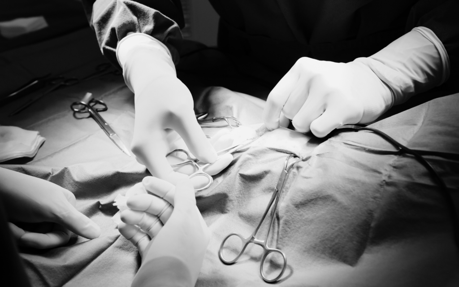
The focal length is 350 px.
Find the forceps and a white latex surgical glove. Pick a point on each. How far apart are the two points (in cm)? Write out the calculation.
Forceps: at (253, 235), depth: about 33.6 cm
White latex surgical glove: at (357, 84), depth: about 42.0 cm
Gap across the image: about 20.4 cm
Depth gap = 42.0 - 33.6 = 8.4 cm
Straight-line distance = sqrt(gap across the image^2 + depth gap^2) = sqrt(20.4^2 + 8.4^2) = 22.1 cm
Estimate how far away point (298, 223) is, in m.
0.33
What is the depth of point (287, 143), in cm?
40.6
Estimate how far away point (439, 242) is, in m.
0.29
